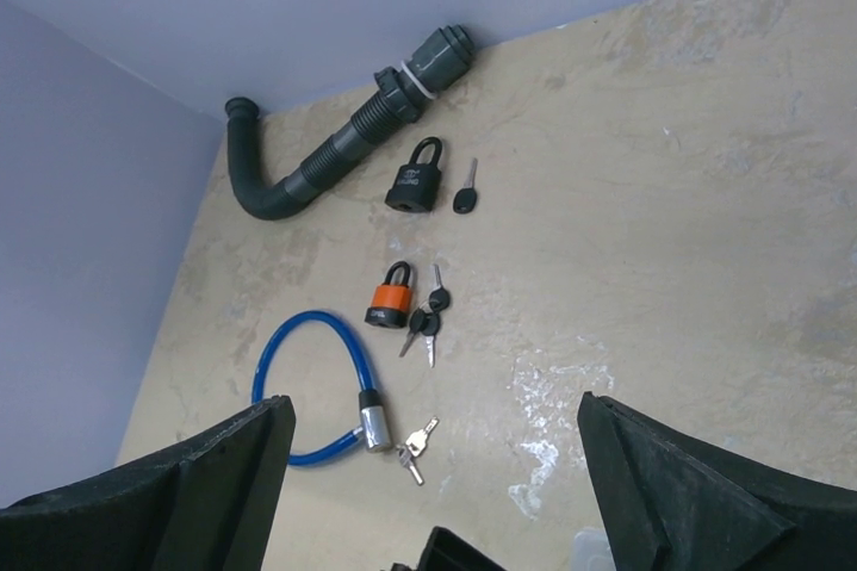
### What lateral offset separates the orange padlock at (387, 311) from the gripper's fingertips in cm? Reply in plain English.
Something like 5.1 cm to the left.

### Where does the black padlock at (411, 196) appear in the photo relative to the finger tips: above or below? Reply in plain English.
In the photo, the black padlock at (411, 196) is above the finger tips.

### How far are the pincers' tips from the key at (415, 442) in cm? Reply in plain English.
Close to 35.9 cm.

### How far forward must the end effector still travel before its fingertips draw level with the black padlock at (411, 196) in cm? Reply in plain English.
39.5 cm or so.

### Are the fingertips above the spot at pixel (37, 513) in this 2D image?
Yes.

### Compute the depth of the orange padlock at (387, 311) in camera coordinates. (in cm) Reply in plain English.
Approximately 53.0 cm.

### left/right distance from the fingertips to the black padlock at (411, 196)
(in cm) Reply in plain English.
Close to 2.7 cm to the left.

